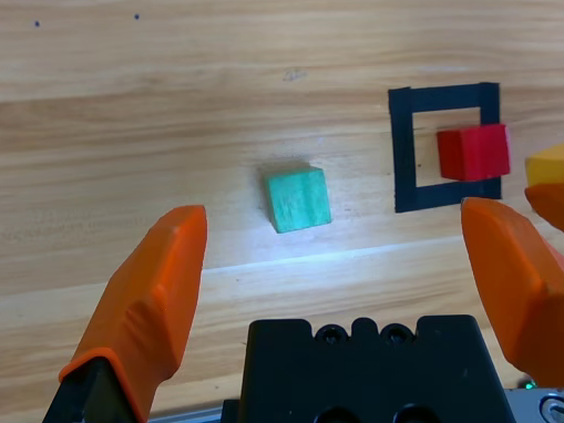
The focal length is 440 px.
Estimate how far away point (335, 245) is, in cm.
36.4
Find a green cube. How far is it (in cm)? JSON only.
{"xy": [297, 200], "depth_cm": 31.2}
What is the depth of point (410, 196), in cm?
37.2
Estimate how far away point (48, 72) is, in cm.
30.8
